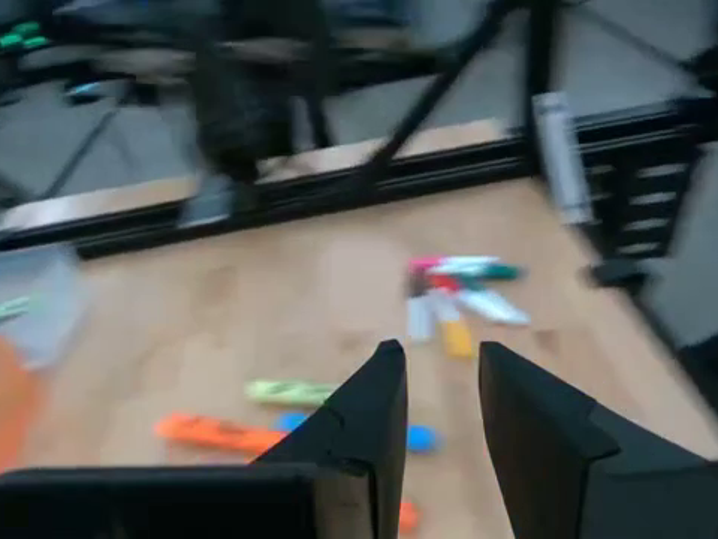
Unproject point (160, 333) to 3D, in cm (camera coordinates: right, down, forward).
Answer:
(-19.9, 6.4, 50.2)

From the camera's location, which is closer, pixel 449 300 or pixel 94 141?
pixel 449 300

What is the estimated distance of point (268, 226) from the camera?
61.7cm

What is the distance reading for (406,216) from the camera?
58.6cm

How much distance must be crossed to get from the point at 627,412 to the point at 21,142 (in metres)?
3.979

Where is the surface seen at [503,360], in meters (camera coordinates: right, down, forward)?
(0.028, 0.018, 0.092)

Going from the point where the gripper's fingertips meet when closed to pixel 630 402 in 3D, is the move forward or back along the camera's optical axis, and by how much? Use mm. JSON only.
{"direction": "forward", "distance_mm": 246}

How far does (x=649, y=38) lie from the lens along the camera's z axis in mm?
3124

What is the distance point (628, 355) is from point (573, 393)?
364 millimetres

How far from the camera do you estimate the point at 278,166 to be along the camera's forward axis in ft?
2.249

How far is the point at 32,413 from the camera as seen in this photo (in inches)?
17.54

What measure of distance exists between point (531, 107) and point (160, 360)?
484 mm

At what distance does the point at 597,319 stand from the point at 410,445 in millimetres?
205

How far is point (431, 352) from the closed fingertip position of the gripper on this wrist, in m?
0.322

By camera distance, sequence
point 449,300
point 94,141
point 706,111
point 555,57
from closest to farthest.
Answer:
point 449,300, point 555,57, point 706,111, point 94,141

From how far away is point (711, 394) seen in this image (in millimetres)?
347

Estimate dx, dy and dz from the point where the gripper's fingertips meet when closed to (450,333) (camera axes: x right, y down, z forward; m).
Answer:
(0.066, 0.037, 0.323)

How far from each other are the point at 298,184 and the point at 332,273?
0.169 m

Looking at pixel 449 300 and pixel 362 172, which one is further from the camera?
pixel 362 172

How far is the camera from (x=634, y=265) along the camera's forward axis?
0.448 meters

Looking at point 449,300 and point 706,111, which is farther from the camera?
point 706,111

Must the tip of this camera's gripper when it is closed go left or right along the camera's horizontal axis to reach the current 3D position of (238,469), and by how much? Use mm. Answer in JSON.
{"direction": "left", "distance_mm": 26}

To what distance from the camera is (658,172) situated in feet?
1.990

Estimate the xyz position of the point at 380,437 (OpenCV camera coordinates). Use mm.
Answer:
(3, 23, 65)

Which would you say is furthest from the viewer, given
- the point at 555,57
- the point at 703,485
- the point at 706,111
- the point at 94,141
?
the point at 94,141

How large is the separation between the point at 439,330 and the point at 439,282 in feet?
0.189

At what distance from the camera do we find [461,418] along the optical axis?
370 mm
